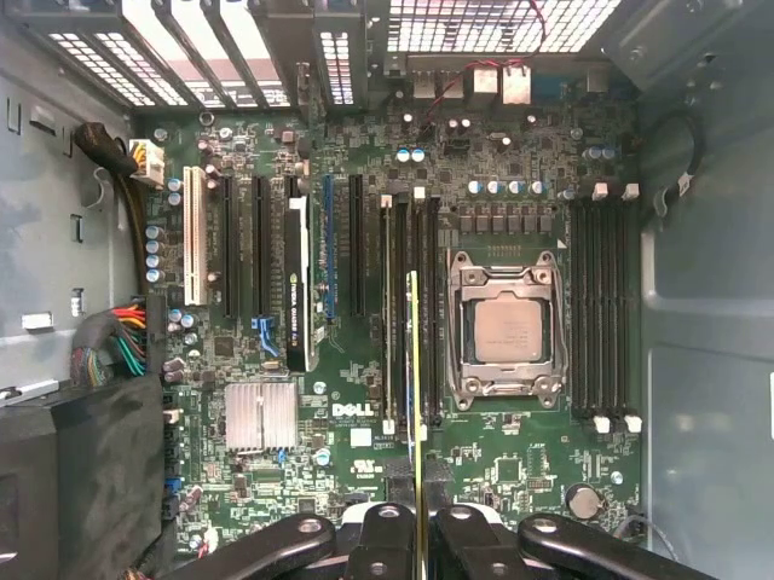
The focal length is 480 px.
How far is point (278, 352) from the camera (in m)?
0.310
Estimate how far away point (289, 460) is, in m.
0.311
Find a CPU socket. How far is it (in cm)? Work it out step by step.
Location: (506, 349)
Endpoints: (506, 266), (506, 395)
Apparent size = 395 - 266 = 129 px
Real size: about 8.3 cm
Depth = focal length * real size / apparent size = 480 * 8.3 / 129 = 30.9 cm
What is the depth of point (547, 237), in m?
0.314
